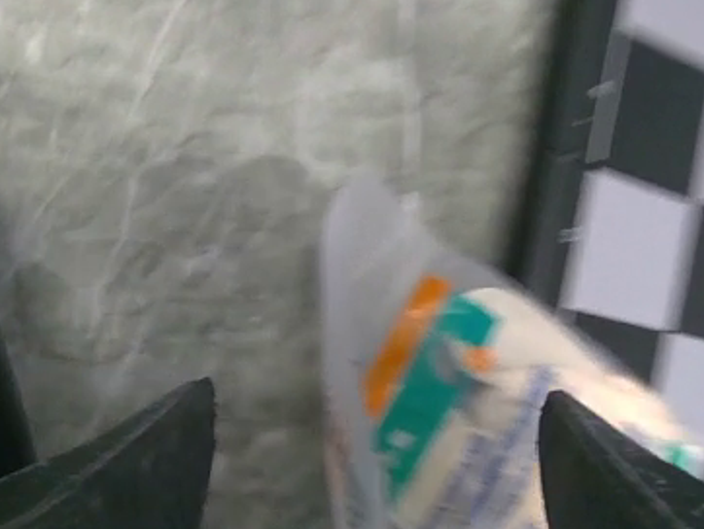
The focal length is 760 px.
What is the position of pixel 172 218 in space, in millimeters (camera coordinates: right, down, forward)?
(-39, -10, 171)

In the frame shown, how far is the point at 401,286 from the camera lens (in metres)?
0.178

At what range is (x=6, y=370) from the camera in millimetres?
139

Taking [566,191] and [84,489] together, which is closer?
[84,489]

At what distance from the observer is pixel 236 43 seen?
17.5cm

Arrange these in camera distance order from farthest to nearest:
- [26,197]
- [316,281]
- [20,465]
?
[316,281] > [26,197] > [20,465]

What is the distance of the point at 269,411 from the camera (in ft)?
0.588

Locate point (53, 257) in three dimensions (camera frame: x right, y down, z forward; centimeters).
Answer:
(-6.1, -0.1, 16.2)

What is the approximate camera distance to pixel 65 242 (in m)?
0.162

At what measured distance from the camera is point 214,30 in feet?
0.569

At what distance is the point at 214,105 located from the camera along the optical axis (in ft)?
0.570

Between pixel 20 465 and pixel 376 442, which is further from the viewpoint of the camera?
pixel 376 442

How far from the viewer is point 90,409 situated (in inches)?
6.48

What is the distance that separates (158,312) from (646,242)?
0.405ft

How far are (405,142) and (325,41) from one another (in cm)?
3.1

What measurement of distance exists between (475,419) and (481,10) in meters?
0.105

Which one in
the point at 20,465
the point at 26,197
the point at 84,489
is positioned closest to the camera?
the point at 84,489

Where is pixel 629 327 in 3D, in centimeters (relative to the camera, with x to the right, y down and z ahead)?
(7.3, 1.7, 19.4)

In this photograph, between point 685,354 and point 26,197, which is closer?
point 26,197

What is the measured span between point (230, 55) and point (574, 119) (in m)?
0.083

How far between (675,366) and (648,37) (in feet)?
0.286

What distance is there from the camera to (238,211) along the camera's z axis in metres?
0.176
